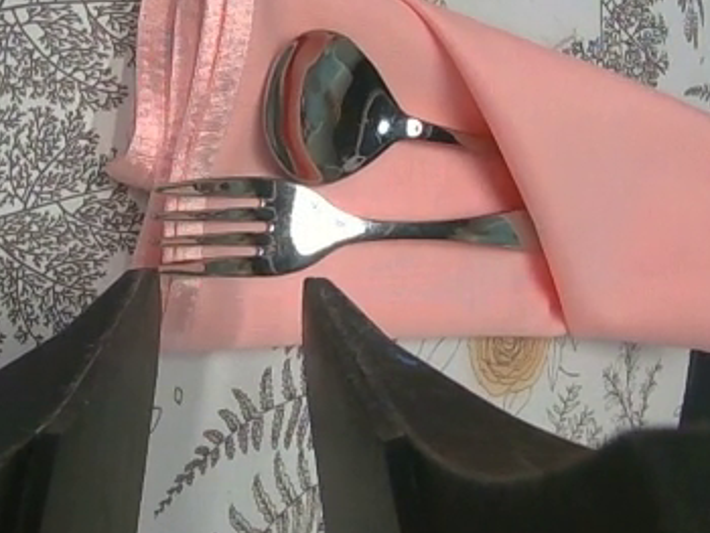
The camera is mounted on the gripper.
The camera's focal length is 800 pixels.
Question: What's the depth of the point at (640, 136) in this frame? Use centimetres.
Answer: 26.5 cm

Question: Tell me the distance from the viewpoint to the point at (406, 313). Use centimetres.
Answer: 22.0 cm

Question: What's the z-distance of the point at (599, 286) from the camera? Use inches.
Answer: 10.1 in

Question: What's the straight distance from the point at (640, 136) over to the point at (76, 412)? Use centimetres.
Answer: 22.6 cm

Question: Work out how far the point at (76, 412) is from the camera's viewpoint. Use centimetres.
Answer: 8.1 cm

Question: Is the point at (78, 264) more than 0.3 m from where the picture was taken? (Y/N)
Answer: N

